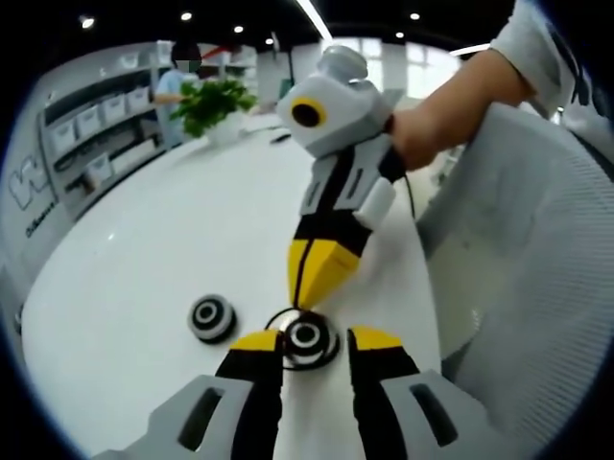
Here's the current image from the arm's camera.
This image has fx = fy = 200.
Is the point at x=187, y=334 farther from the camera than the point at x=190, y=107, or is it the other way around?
The point at x=190, y=107.
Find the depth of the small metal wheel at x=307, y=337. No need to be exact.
0.13 m.
